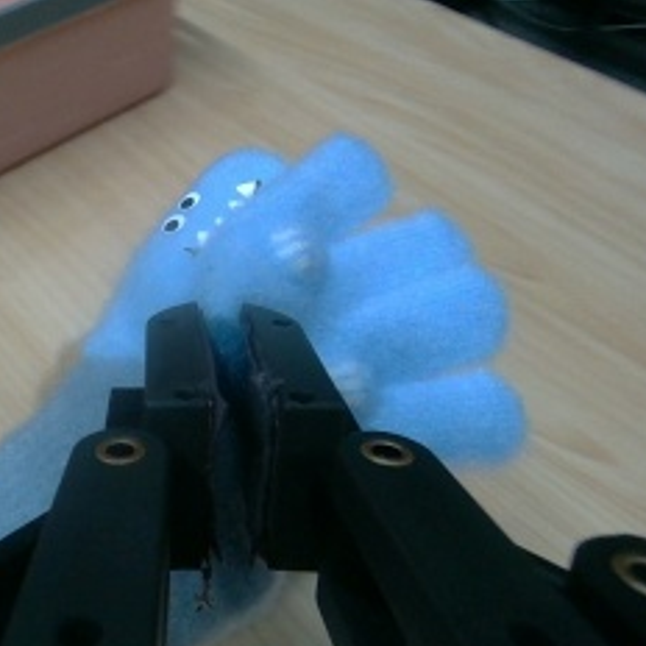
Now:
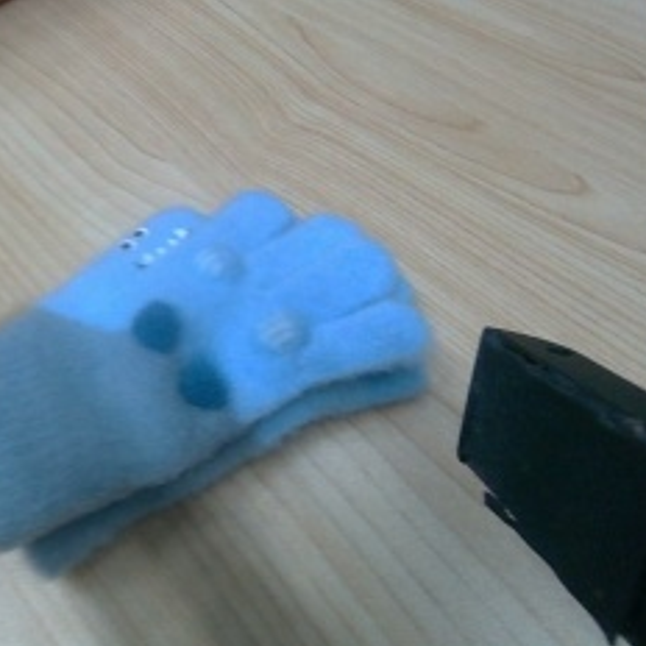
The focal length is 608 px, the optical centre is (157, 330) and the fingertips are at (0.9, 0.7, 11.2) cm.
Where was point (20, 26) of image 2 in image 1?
[35, 188]
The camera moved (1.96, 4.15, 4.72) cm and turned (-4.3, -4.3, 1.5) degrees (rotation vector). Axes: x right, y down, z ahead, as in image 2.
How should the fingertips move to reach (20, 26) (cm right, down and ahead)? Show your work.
In image 1: (35, 188)
Lens distortion: small
Corrected for the turn = (35, 188) rotated by (4.3, 4.3, -1.5) degrees = (76, 144)
Disparity in y = 144 - 26 = 118 px
Pixels from centre = 144 - 330 = -186 px
Depth = (focal length · move down - pixels from centre · move ahead) / disparity = (608 · 4.15 - (-186) · 4.72) / 118 = (2523.2 - (-877.92)) / 118 = 3401.12 / 118 = 28.8 cm
Right of the camera = (x - centre x) · depth / focal length = (20 - 157) · 28.8 / 608 = -6.5 cm
Down from the camera = (y - centre y) · depth / focal length = (26 - 330) · 28.8 / 608 = -14.4 cm
Offset = (right, down, depth) - fingertips = (-6.5, -14.4, 28.8) - (0.9, 0.7, 11.2) = (-7.4, -15.1, 17.6) cm
Between the fingers? no
